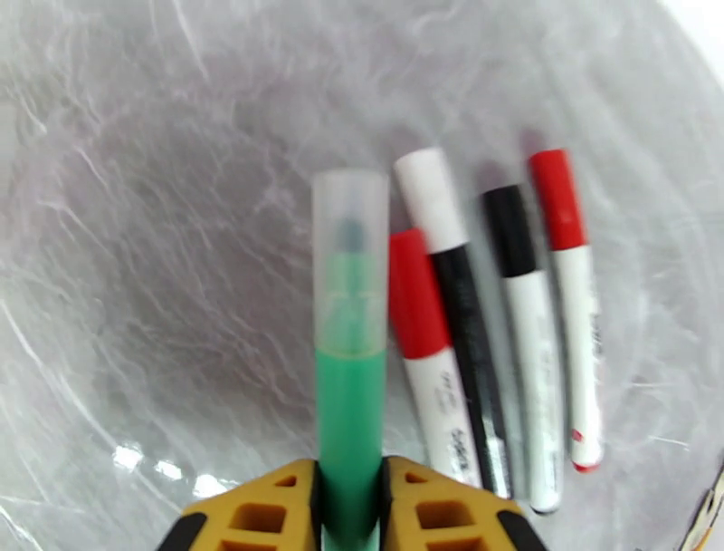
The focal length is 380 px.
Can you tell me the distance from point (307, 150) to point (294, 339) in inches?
2.37

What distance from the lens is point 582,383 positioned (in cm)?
13.9

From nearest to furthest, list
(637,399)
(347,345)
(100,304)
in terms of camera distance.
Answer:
(347,345) → (100,304) → (637,399)

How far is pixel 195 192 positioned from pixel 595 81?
0.199 metres

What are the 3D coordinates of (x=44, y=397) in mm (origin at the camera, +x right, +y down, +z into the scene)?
(-115, 42, 98)

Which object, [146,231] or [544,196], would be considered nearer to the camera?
[146,231]

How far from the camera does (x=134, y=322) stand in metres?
0.107

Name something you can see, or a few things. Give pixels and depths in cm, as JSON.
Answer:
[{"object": "green pen", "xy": [348, 408], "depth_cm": 7.4}]

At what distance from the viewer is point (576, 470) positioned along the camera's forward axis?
5.90 inches

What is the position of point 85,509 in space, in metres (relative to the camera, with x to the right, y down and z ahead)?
(-0.110, 0.092, 0.101)

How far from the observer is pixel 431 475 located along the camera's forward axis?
0.252ft

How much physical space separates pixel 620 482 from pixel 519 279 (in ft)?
0.564

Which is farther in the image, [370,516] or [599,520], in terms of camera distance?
[599,520]

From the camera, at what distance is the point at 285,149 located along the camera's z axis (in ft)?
0.378

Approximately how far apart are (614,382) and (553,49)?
6.74 inches

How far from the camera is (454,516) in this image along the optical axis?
6.8 cm

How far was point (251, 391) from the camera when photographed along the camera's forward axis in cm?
11.6

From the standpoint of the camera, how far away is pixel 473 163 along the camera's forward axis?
0.425ft
